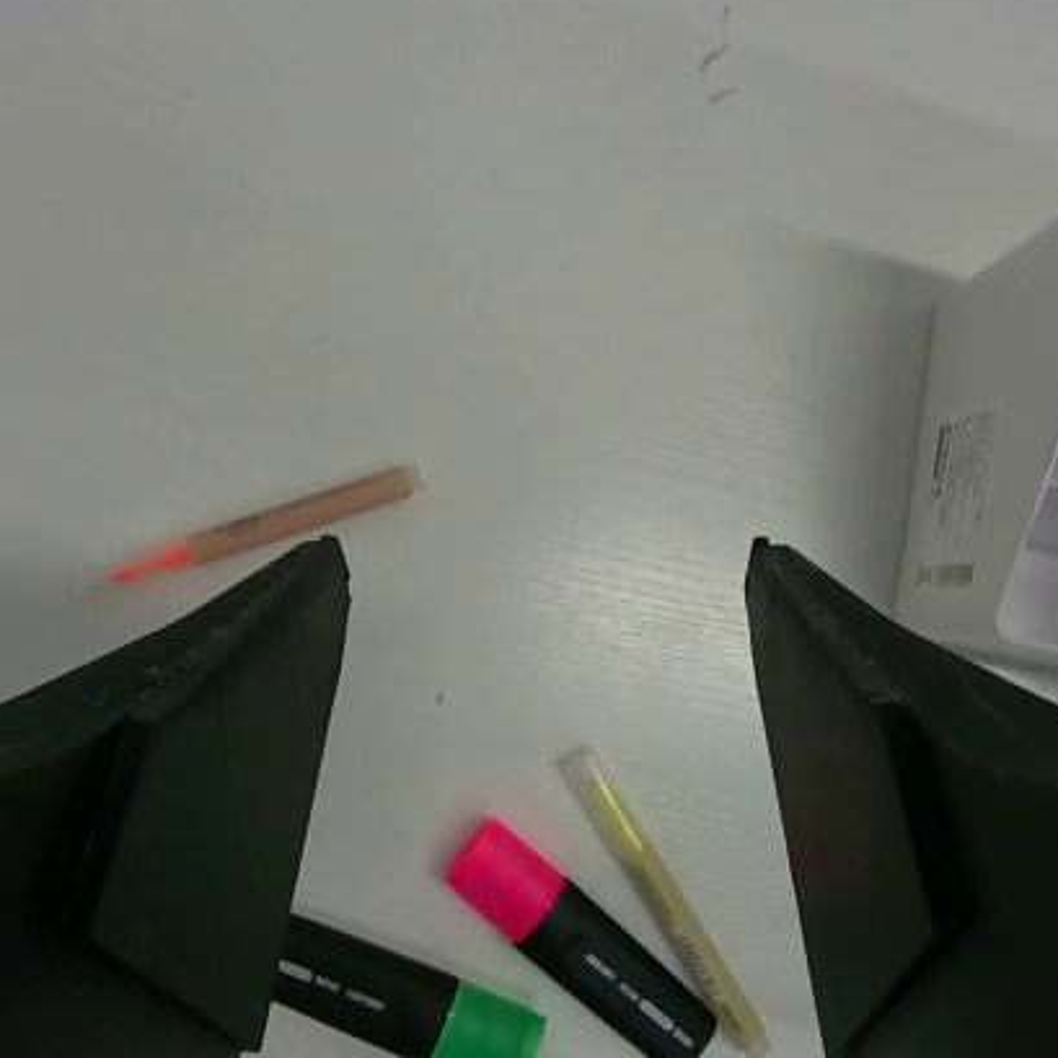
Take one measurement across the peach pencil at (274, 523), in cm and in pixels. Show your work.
Physical span ≈ 10.8 cm
Endpoints: (109, 579), (418, 476)
Apparent span = sqrt((418 - 109)^2 + (579 - 476)^2) = 326 px
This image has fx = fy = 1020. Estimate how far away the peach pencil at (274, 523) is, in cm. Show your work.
Depth = focal length * physical span / apparent span = 1020 * 10.8 / 326 = 33.8 cm
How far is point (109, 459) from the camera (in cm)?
34.5
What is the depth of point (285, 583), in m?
0.124
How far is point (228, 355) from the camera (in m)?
0.359
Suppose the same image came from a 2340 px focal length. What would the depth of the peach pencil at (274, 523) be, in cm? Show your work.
Depth = focal length * physical span / apparent span = 2340 * 10.8 / 326 = 77.5 cm
